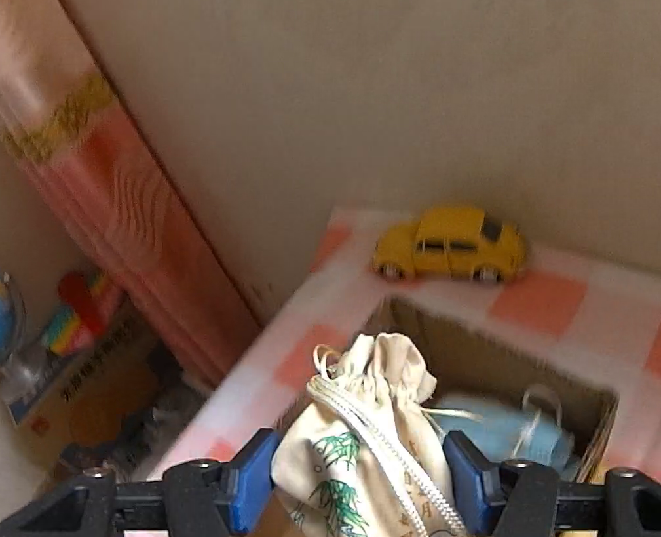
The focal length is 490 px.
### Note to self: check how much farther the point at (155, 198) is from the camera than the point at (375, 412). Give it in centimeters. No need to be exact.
56 cm

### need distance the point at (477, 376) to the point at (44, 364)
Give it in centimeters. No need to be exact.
87 cm

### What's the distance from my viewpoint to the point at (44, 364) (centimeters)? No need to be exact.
82 cm

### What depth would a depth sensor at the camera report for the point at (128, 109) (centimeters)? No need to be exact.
65 cm

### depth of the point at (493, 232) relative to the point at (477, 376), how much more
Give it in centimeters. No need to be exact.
8 cm

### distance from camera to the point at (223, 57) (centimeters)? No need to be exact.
44 cm

